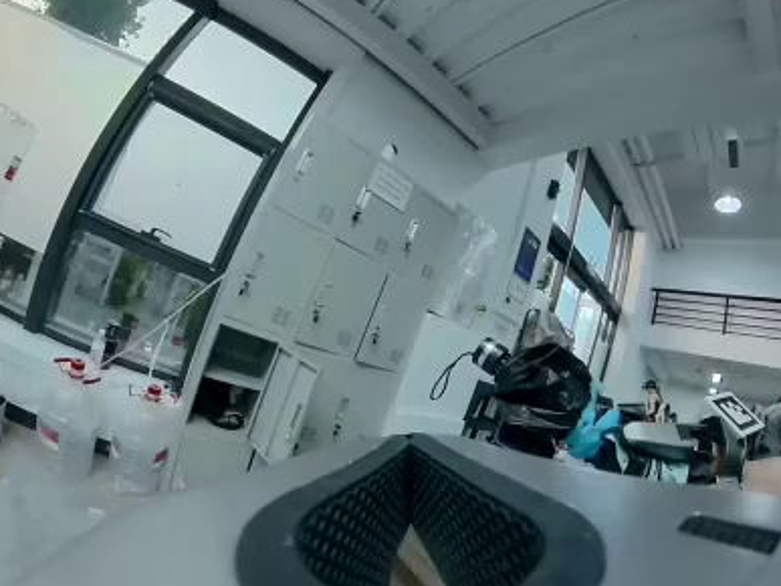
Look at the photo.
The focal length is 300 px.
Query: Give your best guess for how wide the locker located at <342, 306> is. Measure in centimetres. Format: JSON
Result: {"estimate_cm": 27}
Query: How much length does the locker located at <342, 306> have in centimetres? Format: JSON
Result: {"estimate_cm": 44}
